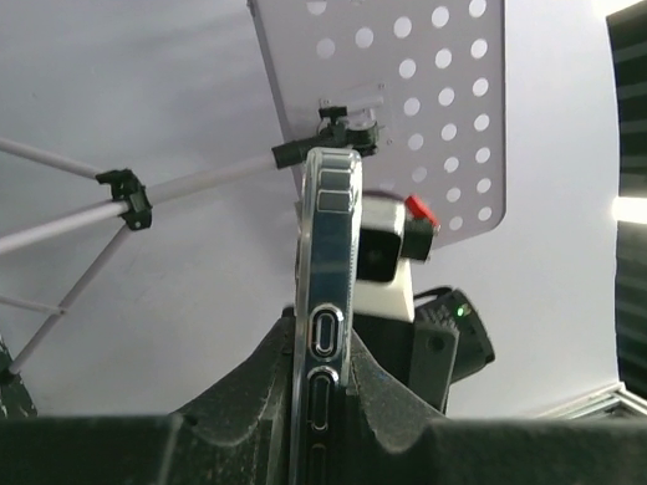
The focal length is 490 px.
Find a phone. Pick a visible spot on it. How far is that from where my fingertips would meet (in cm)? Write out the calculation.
Where the fingertips would meet: pixel (316, 333), depth ≈ 14.9 cm
Phone: pixel (330, 214), depth ≈ 9.7 cm
Forward = object depth - fingertip depth = 9.7 - 14.9 = -5.2 cm
Right of the fingertips ≈ 0.3 cm
Down from the fingertips ≈ -3.0 cm
Distance = √(forward² + right² + down²) = √((-5.2)² + 0.3² + (-3.0)²) = 6.0 cm
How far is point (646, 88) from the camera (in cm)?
209.3
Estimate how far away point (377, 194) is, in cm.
25.9
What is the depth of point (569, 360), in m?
0.875
